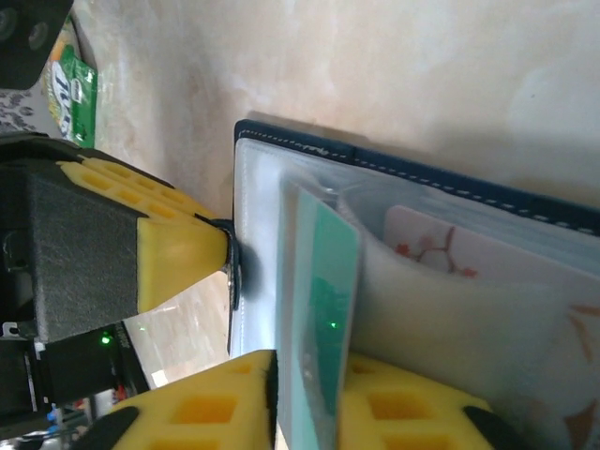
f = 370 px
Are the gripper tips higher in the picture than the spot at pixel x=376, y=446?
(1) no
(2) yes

(2)

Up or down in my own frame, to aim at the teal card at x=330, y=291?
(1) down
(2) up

(2)

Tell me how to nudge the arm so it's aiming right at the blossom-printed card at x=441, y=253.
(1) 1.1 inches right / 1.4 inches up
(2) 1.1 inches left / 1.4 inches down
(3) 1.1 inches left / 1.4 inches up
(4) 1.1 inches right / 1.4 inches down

(1)

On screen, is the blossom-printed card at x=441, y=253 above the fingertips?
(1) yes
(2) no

(1)

